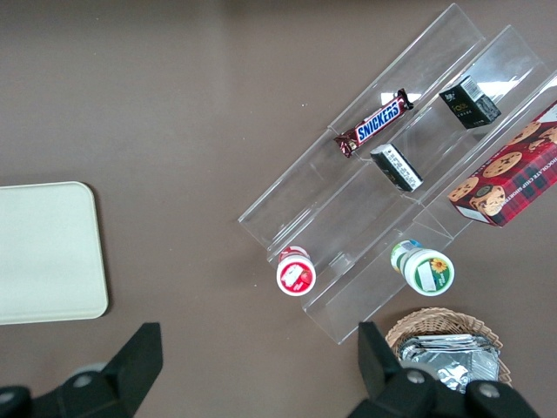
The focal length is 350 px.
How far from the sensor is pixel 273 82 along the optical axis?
60.2cm

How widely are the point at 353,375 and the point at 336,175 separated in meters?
0.379

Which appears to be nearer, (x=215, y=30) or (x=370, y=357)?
(x=370, y=357)

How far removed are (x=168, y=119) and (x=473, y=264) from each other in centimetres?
60.5

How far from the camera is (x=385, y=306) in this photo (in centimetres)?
64.0

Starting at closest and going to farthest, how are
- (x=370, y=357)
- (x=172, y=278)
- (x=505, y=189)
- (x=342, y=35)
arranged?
(x=370, y=357), (x=505, y=189), (x=342, y=35), (x=172, y=278)

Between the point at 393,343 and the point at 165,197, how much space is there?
0.486 meters

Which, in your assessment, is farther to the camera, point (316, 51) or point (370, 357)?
point (316, 51)

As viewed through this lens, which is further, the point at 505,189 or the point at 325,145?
the point at 325,145

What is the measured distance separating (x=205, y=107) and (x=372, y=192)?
0.331m

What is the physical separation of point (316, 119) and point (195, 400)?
0.571m

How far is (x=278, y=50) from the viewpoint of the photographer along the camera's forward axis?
596 millimetres

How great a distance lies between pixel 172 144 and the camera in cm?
61.5

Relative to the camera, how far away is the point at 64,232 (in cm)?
63.3

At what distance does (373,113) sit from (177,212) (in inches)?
14.84

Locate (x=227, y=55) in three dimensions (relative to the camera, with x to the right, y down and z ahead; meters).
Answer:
(-0.097, -0.261, 0.598)

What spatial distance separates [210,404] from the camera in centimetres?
66.3

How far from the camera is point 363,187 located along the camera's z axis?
617 mm

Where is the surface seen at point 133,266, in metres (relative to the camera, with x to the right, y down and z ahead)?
(-0.277, 0.110, 0.639)

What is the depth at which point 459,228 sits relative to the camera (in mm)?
521

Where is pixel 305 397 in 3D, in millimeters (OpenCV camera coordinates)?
(40, 363, 659)

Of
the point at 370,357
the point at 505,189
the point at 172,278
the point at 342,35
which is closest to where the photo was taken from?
the point at 370,357

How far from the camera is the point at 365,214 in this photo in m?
0.622
